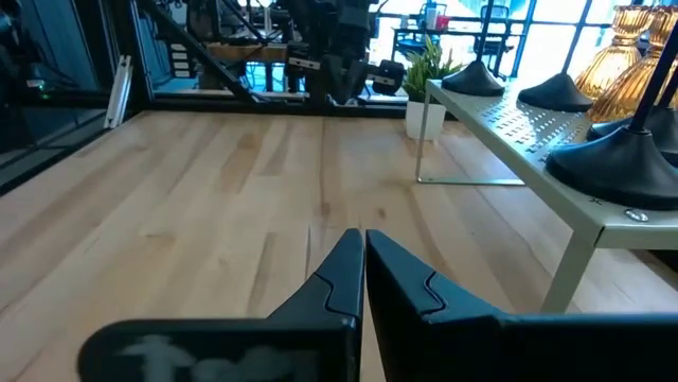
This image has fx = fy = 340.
depth offset point x=520, y=213 relative to point x=134, y=255 = 0.094 m
range point x=75, y=240 to point x=582, y=258 = 0.416 m
farthest of point x=382, y=196 and point x=143, y=151 = Point x=143, y=151
distance camera to point x=582, y=258 = 0.167 m
distance point x=485, y=69 to point x=382, y=196 = 0.189 m
point x=143, y=151 distance from point x=134, y=255 = 0.267 m
